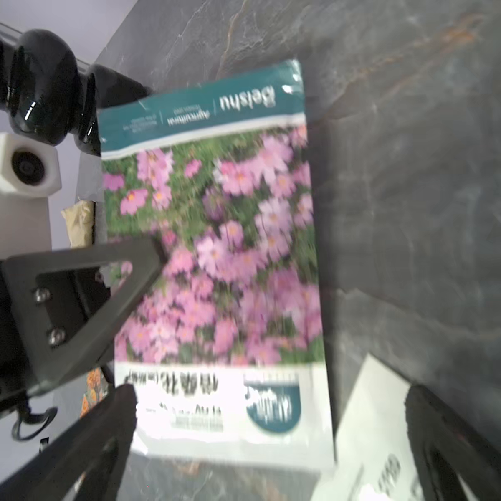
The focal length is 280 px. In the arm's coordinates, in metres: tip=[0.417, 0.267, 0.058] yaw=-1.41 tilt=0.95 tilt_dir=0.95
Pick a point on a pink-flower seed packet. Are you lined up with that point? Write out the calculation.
Pink-flower seed packet: pixel (234, 259)
Where the gripper would land if it went straight down: (328, 380)
Gap right in the picture ≈ -0.031 m
Gap up in the picture ≈ 0.048 m
Picture right, in the arm's axes = (cos(yaw), sin(yaw)) = (cos(-1.41), sin(-1.41)) = (0.160, -0.987)
Picture up, in the arm's axes = (-sin(yaw), cos(yaw)) = (0.987, 0.160)
Move = gap right × picture right + gap up × picture up = -0.031 × (0.160, -0.987) + 0.048 × (0.987, 0.160) = (0.042, 0.038) m
Goal = tip + move = (0.417, 0.267) + (0.042, 0.038) = (0.459, 0.305) m
Distance to move = √(0.042² + 0.038²) = 0.057 m
Lined up (within 0.02 m)? 0.057 ≥ 0.02, so no
